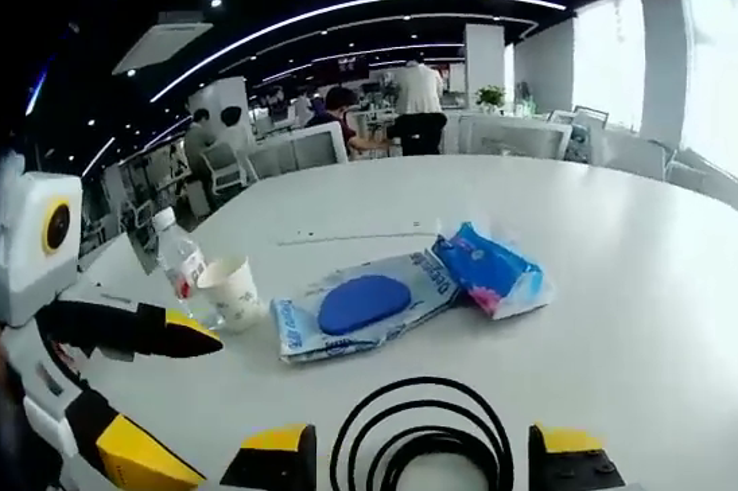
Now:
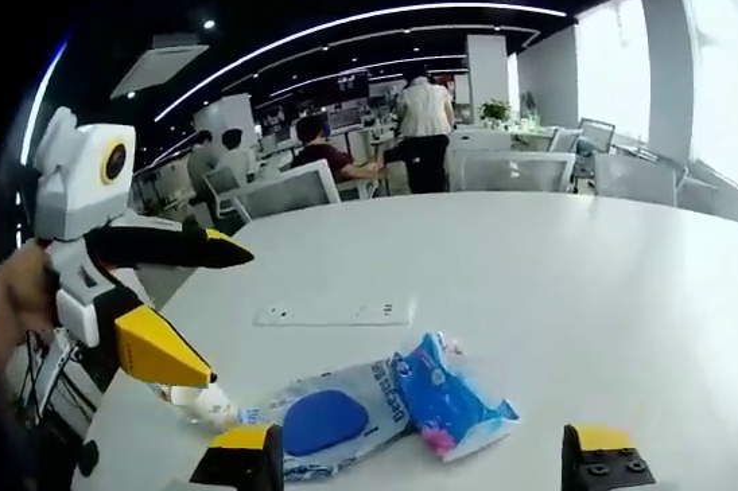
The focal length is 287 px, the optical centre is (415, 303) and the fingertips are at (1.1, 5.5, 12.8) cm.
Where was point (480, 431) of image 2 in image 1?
[525, 286]
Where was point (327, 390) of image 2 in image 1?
[367, 276]
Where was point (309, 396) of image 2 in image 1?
[348, 282]
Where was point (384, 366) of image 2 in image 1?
[423, 254]
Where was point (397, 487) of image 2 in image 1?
[449, 350]
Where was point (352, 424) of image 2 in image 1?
[396, 300]
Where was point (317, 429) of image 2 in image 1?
[359, 307]
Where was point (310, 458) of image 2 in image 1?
[353, 334]
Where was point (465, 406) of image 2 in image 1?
[508, 268]
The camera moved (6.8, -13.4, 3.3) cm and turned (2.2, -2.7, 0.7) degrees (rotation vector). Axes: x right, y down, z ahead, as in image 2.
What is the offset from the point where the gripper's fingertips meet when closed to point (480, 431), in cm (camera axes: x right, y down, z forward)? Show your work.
In image 1: (525, 286)
Lens distortion: too large to triangulate
Depth ≈ 25.6 cm
Right of the camera ≈ 6.4 cm
Down from the camera ≈ 12.6 cm
From the fingertips = (right, down, depth) - fingertips = (6.4, 12.6, 25.6) - (1.1, 5.5, 12.8) = (5.3, 7.1, 12.8) cm
Between the fingers? no
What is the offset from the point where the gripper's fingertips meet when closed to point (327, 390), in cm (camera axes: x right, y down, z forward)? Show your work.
In image 1: (367, 276)
Lens distortion: too large to triangulate
Depth ≈ 34.5 cm
Right of the camera ≈ -11.3 cm
Down from the camera ≈ 11.3 cm
From the fingertips = (right, down, depth) - fingertips = (-11.3, 11.3, 34.5) - (1.1, 5.5, 12.8) = (-12.4, 5.8, 21.7) cm
Between the fingers? no
